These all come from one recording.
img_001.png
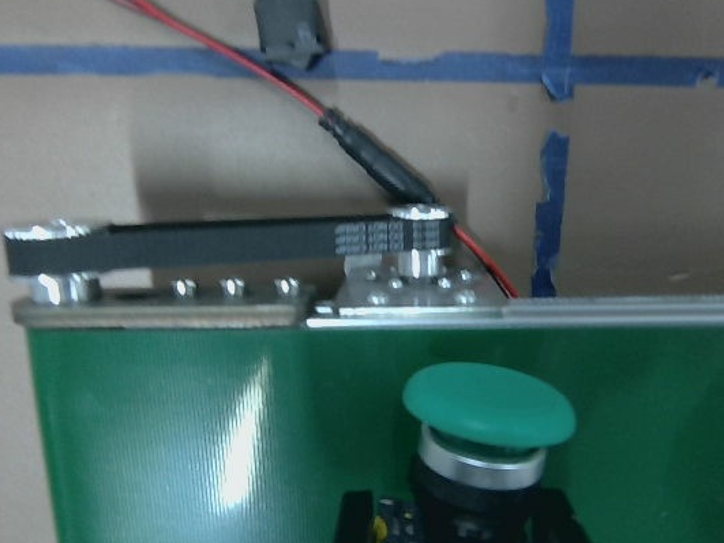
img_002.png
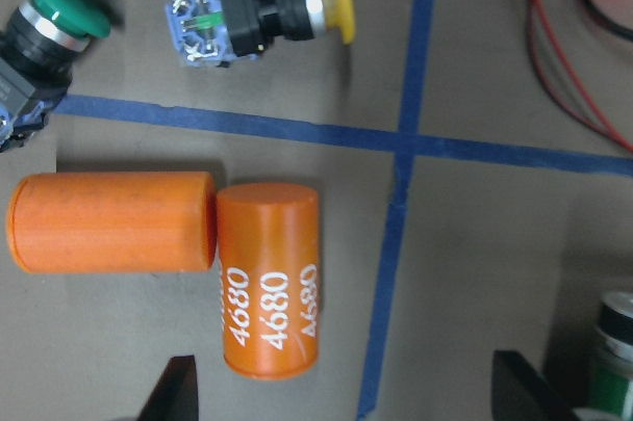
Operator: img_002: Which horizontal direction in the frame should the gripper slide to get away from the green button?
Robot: Right.
